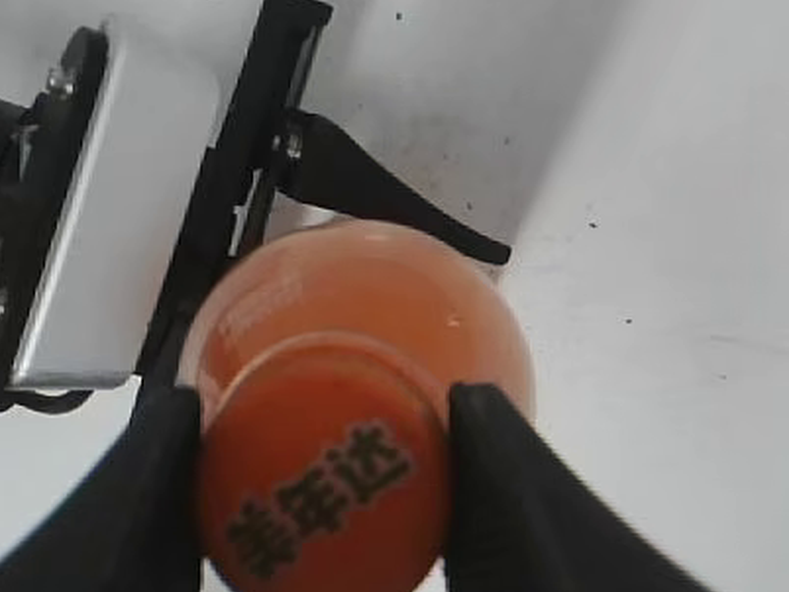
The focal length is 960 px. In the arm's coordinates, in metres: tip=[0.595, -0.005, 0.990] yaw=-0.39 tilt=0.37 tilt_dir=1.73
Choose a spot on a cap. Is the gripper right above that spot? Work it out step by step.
Cap: at (318, 504)
Going straight down, the gripper lands at: (328, 459)
Offset right in the image ≈ 0.002 m
Offset up in the image ≈ 0.000 m
Image right, in the arm's axes = (cos(yaw), sin(yaw)) = (cos(-0.39), sin(-0.39)) = (0.925, -0.380)
Image up, in the arm's axes = (-sin(yaw), cos(yaw)) = (0.380, 0.925)
Move = offset right × image right + offset up × image up = 0.002 × (0.925, -0.380) + 0.000 × (0.380, 0.925) = (0.002, -0.001) m
Target = tip + move = (0.595, -0.005) + (0.002, -0.001) = (0.597, -0.006) m
Length of the move = √(0.002² + (-0.001)²) = 0.002 m
Lined up (within 0.02 m)? 0.002 < 0.02, so yes
